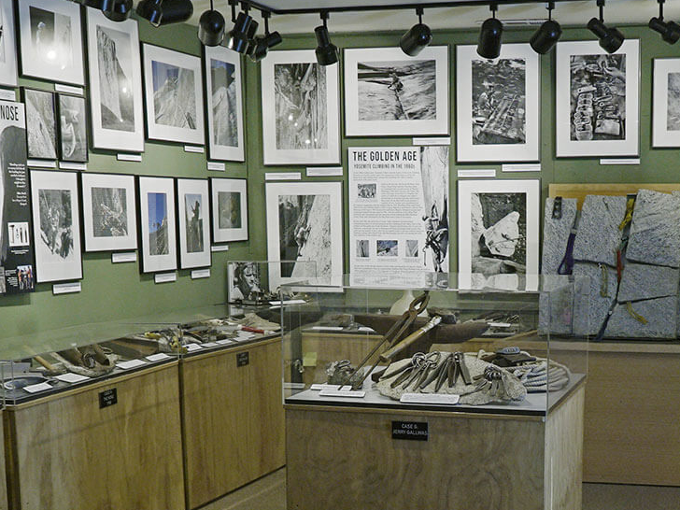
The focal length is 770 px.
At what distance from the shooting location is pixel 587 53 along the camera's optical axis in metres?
5.41

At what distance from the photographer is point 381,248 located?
5905 millimetres

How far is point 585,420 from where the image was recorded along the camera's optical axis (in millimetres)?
5067

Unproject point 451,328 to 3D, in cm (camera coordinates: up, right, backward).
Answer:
(-31, 48, -327)

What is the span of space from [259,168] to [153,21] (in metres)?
2.29

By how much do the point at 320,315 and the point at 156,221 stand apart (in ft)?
7.17

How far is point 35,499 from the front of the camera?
3.61 meters

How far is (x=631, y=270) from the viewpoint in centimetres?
499

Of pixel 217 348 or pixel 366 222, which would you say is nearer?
pixel 217 348

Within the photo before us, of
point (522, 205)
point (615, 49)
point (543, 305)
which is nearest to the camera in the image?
point (543, 305)

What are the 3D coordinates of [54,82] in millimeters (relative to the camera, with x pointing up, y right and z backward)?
(942, -1555, -4323)

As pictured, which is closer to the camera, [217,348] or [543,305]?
[543,305]

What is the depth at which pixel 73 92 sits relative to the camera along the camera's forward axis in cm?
444

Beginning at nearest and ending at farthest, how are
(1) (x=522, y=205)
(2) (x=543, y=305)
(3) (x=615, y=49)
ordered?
(2) (x=543, y=305)
(3) (x=615, y=49)
(1) (x=522, y=205)

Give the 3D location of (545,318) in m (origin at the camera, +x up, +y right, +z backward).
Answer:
(-0.25, 0.79, -2.92)

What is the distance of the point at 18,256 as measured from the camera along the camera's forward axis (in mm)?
4123

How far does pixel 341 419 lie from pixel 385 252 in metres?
2.77

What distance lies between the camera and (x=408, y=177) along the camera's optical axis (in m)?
5.80

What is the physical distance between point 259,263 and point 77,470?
233cm

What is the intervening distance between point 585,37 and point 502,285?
2.91 m

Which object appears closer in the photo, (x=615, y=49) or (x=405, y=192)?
(x=615, y=49)

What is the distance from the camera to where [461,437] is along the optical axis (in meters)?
3.07

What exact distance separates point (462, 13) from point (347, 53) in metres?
1.03
